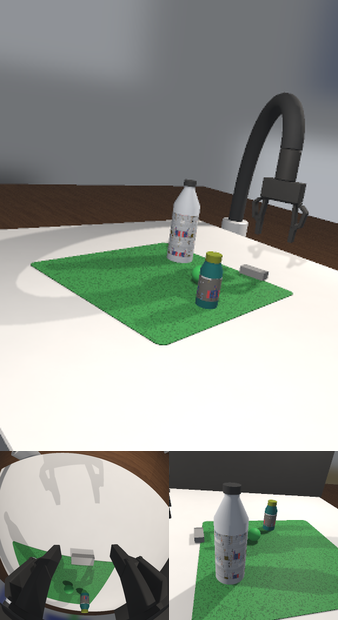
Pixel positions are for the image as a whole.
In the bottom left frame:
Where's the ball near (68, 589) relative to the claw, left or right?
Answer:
It's left for the ball near (68, 589).
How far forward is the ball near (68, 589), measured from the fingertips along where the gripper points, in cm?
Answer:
It's 5.8 centimeters.
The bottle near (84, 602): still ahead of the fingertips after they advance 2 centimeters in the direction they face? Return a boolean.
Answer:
true
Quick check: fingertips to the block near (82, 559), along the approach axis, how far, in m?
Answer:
0.068 meters.
